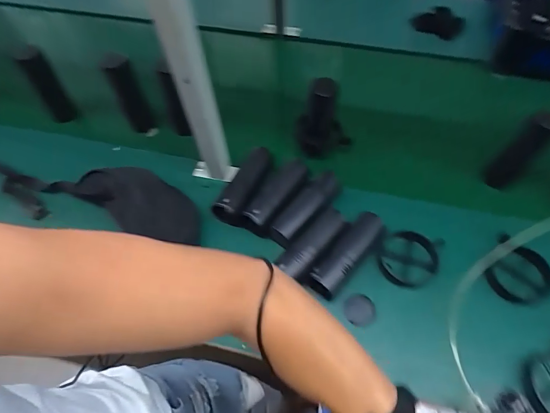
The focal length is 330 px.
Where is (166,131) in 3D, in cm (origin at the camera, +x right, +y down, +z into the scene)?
(-24.6, -17.1, 77.5)

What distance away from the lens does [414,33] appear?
0.992 m

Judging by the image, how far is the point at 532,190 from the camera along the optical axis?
68.1 cm

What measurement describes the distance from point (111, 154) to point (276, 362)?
0.679 meters

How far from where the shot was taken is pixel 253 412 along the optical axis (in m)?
0.563

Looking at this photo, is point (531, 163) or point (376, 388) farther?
point (531, 163)

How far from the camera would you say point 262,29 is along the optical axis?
947 mm

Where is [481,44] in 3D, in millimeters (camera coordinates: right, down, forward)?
(647, -508, 1027)

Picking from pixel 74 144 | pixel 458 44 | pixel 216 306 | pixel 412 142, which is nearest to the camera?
pixel 216 306

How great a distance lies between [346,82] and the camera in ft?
3.647

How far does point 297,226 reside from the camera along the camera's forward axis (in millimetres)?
585

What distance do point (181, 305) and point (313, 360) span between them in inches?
4.54

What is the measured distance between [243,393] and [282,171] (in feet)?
1.298

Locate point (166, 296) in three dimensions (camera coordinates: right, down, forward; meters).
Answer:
(-0.076, 0.064, 0.240)

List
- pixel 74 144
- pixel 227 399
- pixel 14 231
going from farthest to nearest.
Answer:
pixel 74 144 > pixel 227 399 > pixel 14 231

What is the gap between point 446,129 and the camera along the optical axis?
847mm

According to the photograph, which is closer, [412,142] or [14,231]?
[14,231]

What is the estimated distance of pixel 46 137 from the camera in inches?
31.72

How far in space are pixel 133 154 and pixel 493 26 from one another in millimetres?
1077

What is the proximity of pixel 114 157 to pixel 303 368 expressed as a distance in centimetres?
69.4

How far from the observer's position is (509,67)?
0.957m

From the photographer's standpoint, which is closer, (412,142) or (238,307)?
(238,307)

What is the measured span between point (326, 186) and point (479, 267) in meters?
0.272
